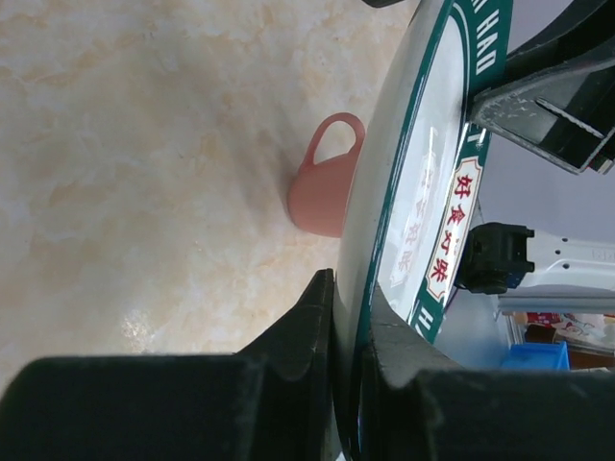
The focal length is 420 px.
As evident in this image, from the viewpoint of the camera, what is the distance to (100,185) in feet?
0.910

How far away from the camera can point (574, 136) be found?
0.216m

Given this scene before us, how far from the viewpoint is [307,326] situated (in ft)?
0.312

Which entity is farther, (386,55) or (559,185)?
(559,185)

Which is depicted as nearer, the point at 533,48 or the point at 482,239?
the point at 533,48

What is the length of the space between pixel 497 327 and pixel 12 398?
0.970 metres

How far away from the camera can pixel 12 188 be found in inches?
9.53

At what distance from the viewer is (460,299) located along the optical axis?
723mm

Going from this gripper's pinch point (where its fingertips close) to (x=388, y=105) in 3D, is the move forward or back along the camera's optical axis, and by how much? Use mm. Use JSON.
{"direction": "back", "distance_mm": 48}

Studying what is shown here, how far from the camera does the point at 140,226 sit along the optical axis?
29.6 centimetres

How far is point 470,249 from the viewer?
53.0 centimetres

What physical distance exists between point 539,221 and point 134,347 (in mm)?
769

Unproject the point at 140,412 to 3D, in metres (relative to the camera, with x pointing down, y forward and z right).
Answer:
(0.014, 0.032, -0.012)

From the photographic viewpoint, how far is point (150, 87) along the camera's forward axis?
30.9 centimetres

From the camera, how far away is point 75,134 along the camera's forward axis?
26.9 cm

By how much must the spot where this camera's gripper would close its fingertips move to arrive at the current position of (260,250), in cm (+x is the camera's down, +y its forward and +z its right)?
(-0.2, 23.0, -5.4)

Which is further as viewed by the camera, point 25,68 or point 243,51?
point 243,51

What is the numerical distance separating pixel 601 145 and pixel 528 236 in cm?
31.5

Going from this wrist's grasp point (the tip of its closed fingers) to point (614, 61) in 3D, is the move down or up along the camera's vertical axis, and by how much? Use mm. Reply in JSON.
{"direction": "up", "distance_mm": 102}

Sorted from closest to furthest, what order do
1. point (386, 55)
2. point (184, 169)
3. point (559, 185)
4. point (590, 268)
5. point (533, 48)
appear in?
point (533, 48), point (184, 169), point (590, 268), point (386, 55), point (559, 185)

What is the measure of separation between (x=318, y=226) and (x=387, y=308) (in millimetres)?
291

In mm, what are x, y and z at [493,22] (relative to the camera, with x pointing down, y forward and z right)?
(-94, 179, 84)

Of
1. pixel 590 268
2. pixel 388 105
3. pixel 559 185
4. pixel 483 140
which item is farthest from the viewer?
pixel 559 185

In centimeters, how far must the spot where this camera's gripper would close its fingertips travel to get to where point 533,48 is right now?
17.6

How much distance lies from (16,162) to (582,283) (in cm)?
56.2

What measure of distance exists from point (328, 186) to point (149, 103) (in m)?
0.154

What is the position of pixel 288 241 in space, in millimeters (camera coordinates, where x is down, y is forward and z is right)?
(11, 408, -17)
